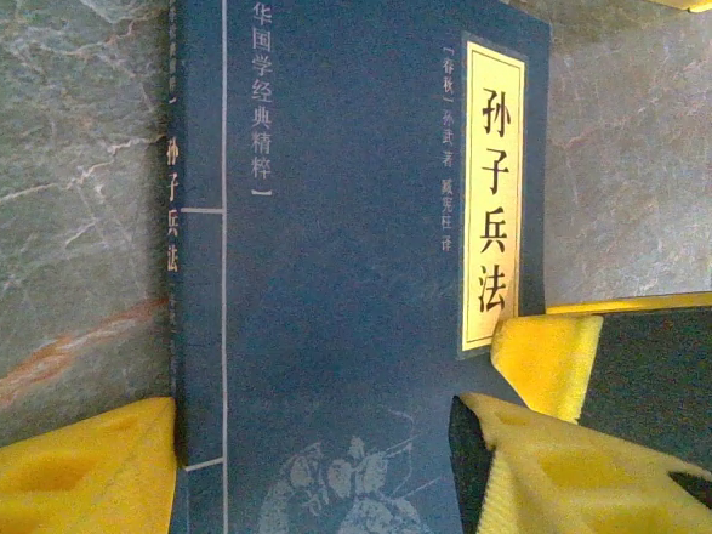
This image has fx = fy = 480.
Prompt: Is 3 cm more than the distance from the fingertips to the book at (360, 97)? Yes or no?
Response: no

